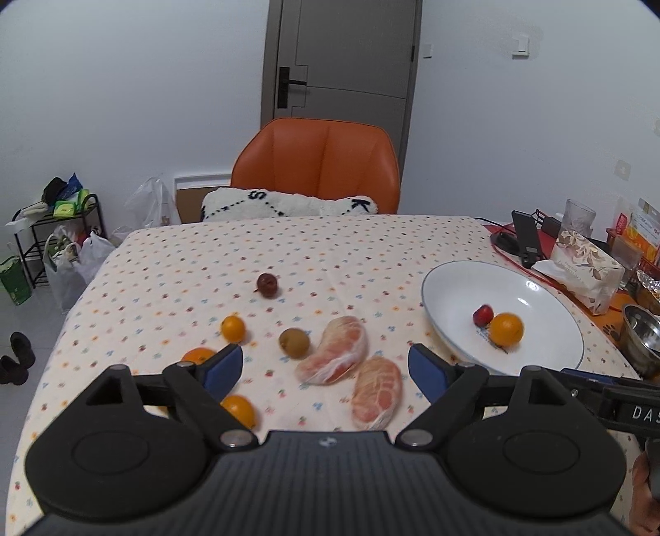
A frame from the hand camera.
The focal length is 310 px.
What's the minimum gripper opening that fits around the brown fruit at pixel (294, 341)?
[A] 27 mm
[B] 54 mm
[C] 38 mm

A

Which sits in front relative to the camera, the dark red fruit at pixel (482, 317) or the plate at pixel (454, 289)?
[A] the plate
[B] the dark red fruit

B

